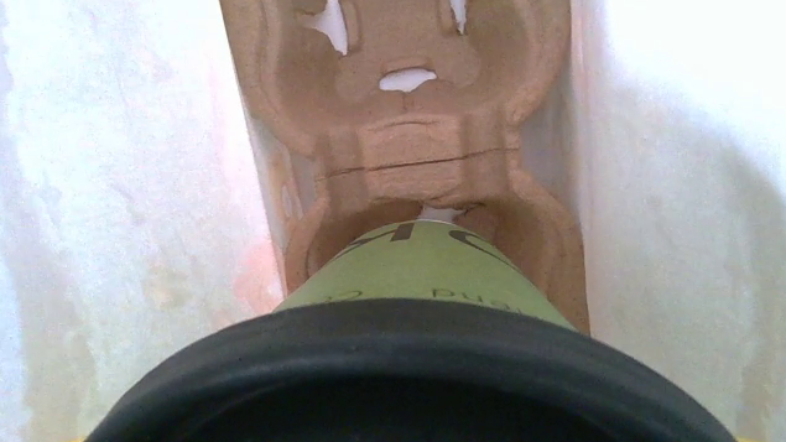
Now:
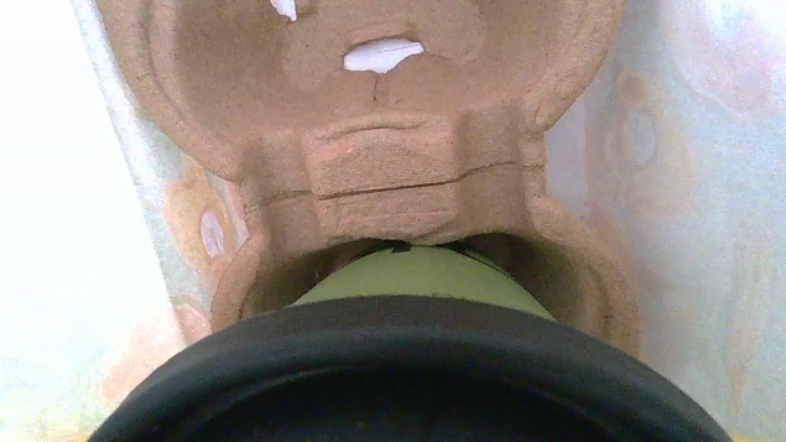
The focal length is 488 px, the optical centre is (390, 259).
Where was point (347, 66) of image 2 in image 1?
[381, 87]
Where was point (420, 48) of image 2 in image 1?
[434, 76]
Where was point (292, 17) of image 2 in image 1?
[344, 53]
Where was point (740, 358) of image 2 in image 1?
[671, 295]
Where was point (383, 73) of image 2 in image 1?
[408, 92]
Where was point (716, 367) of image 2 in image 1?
[653, 303]
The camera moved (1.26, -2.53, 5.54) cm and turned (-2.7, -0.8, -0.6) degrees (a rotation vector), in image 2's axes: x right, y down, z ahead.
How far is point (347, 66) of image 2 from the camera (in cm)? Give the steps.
In image 1: (381, 87)
Lens distortion: small
Without the rotation = (381, 87) rotated by (2.7, 0.8, 0.6) degrees = (390, 61)
Shift in x = 390 - 347 = 43 px
Pixels from centre = 390 - 390 = 0 px
Depth = (focal length · move right - pixels from centre · move ahead) / shift = (488 · 1.26 - 0 · 5.54) / 43 = (614.88 - 0) / 43 = 614.88 / 43 = 14.3 cm
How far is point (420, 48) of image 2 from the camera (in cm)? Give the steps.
In image 1: (434, 76)
Lens distortion: small
Without the rotation = (434, 76) rotated by (2.7, 0.8, 0.6) degrees = (444, 50)
Shift in x = 444 - 420 = 24 px
Pixels from centre = 444 - 390 = 54 px
Depth = (focal length · move right - pixels from centre · move ahead) / shift = (488 · 1.26 - 54 · 5.54) / 24 = (614.88 - 299.16) / 24 = 315.72 / 24 = 13.2 cm
